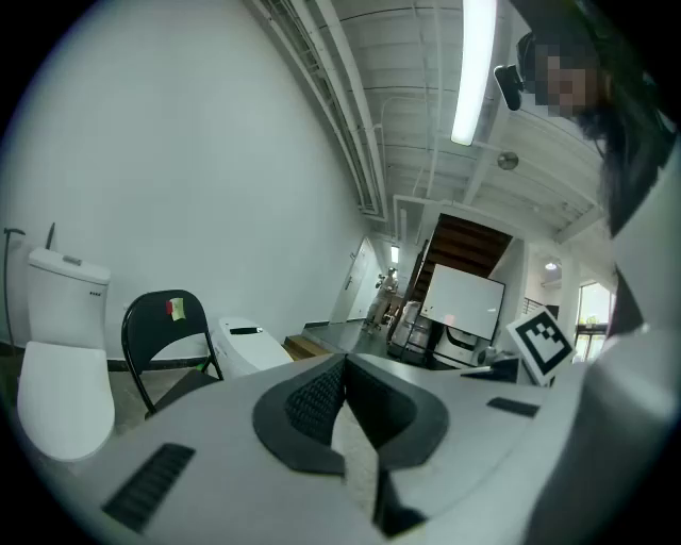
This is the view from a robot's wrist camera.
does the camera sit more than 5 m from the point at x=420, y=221 no
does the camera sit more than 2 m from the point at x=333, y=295 yes
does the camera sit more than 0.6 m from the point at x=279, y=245 yes
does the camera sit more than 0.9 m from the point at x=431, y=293 yes
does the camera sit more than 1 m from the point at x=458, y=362 yes
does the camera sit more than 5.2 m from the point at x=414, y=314 no
